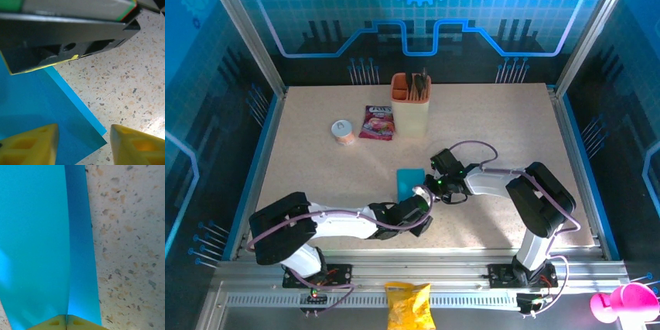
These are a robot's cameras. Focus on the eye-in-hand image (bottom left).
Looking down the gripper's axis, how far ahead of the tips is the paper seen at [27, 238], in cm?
2.7

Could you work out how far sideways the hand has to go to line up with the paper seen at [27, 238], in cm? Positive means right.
-2.5

